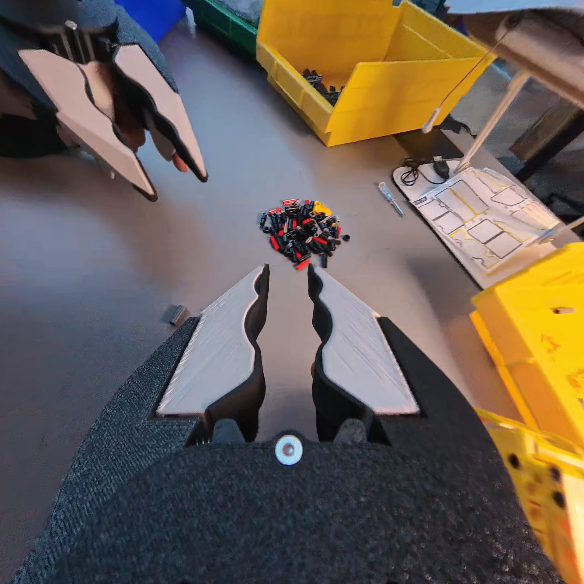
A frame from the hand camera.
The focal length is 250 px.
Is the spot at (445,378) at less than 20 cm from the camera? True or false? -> True
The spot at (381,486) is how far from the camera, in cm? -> 4.6 cm
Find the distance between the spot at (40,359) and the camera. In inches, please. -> 6.8 in
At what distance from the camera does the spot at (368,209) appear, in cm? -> 31.1 cm
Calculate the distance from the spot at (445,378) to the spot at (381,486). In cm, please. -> 3.9 cm
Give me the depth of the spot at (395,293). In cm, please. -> 25.5 cm
